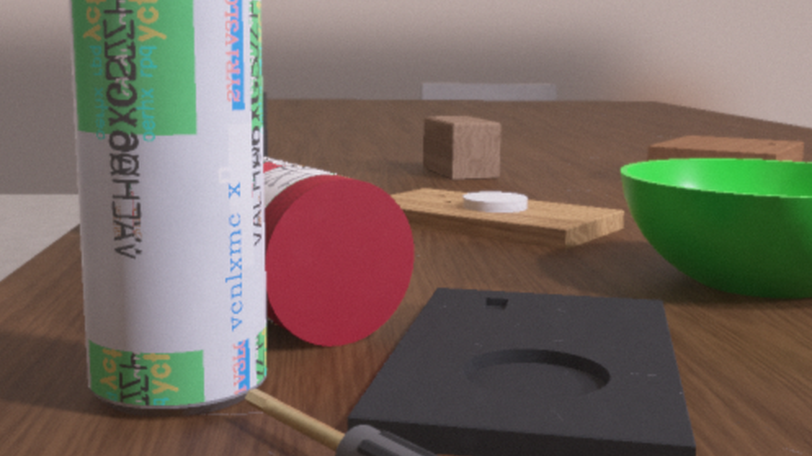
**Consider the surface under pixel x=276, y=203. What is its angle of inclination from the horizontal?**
approx. 43 deg

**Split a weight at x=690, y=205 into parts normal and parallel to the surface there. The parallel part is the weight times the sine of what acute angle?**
approx. 78 deg

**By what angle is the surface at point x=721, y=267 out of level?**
approx. 47 deg

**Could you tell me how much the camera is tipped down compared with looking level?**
approx. 11 deg

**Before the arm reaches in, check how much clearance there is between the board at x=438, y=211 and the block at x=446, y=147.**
approx. 12.0 cm

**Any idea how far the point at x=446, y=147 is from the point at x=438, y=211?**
approx. 22.7 cm

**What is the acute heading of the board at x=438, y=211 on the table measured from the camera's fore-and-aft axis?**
approx. 55 deg

